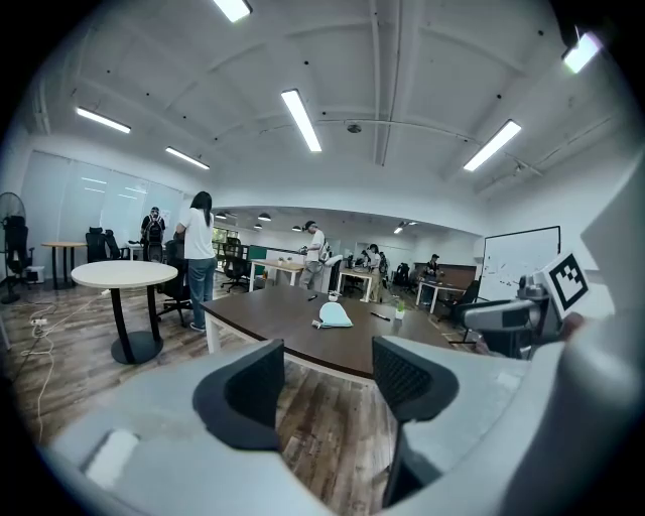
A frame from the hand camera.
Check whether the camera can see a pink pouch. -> No.
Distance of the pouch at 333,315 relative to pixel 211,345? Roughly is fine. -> 2 ft.
